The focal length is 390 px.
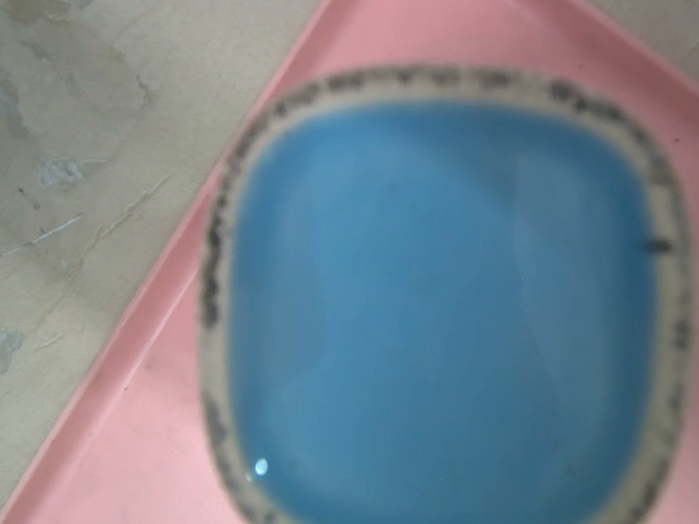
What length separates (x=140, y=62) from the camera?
0.164 metres

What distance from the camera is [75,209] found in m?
0.170

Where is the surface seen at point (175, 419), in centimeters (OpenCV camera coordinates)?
(-6.6, 5.8, 16.1)

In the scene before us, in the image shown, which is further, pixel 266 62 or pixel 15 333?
pixel 15 333

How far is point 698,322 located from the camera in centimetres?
12.2

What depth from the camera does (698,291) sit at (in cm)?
12.2

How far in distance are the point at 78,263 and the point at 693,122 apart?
0.236m

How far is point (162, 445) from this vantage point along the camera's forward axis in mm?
162

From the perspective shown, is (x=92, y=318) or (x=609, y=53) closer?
(x=609, y=53)

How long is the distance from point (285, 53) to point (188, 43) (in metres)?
0.039

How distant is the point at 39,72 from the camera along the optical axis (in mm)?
172

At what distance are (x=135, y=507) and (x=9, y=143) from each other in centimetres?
14.5

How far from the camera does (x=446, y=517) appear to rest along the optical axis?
14.7 cm

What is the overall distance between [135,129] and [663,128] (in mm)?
198

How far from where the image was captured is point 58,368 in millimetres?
173

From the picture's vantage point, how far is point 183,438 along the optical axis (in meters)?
0.160

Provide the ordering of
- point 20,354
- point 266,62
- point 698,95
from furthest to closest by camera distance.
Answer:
point 20,354, point 266,62, point 698,95

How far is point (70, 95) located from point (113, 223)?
0.165ft

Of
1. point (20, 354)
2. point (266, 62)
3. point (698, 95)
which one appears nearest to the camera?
point (698, 95)

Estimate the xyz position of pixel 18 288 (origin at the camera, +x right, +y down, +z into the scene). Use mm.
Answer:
(-131, 10, 176)

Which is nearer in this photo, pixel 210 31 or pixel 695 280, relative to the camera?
pixel 695 280

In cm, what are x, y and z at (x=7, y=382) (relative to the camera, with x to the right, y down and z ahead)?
(-13.7, 4.6, 17.8)

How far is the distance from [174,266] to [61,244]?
0.053 meters
